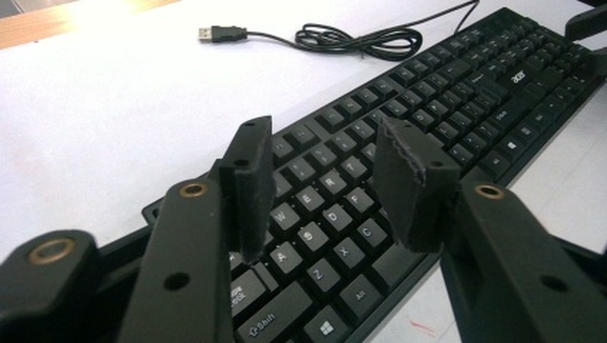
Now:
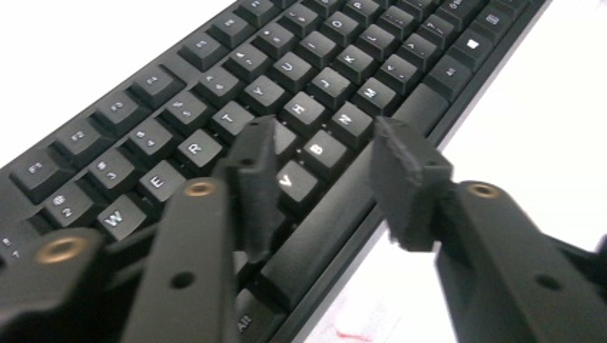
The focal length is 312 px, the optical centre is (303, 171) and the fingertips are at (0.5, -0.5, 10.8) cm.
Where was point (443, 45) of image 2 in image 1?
[491, 142]
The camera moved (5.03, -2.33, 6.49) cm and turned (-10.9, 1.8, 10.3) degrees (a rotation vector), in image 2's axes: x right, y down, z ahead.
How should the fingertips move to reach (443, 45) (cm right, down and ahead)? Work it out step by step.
In image 1: (491, 142)
Lens distortion: small
Without the rotation = (491, 142) rotated by (10.9, -1.8, -10.3) degrees = (473, 48)
Parallax in x = 473 - 443 = 30 px
Pixels from centre = 473 - 303 = 170 px
Depth = (focal length * move right - pixels from centre * move ahead) / parallax = (312 * 5.03 - 170 * 6.49) / 30 = (1569.36 - 1103.3) / 30 = 466.06 / 30 = 15.5 cm
Right of the camera = (x - centre x) * depth / focal length = (443 - 303) * 15.5 / 312 = 7.0 cm
Down from the camera = (y - centre y) * depth / focal length = (45 - 171) * 15.5 / 312 = -6.3 cm
Offset = (right, down, depth) - fingertips = (7.0, -6.3, 15.5) - (0.5, -0.5, 10.8) = (6.5, -5.8, 4.7) cm
If I closed now, would that point be between the fingertips? no
